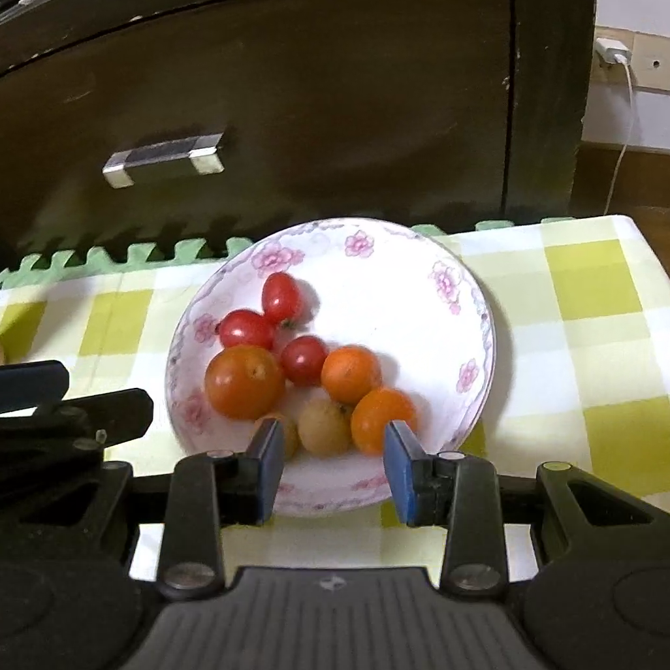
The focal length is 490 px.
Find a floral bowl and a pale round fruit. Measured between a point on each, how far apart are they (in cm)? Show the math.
Floral bowl: at (418, 284), depth ≈ 29.2 cm
Pale round fruit: at (323, 426), depth ≈ 24.0 cm
Difference in the image plane ≈ 9.4 cm
Depth difference = 29.2 - 24.0 = 5.2 cm
Distance = √(difference in the image plane² + depth difference²) = √(9.4² + 5.2²) = 10.7 cm
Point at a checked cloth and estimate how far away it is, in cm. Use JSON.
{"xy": [575, 323], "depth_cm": 27.1}
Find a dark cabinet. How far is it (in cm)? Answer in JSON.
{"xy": [300, 81], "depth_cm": 26.7}
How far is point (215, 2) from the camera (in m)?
0.23
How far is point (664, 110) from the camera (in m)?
0.58
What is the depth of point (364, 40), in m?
0.24
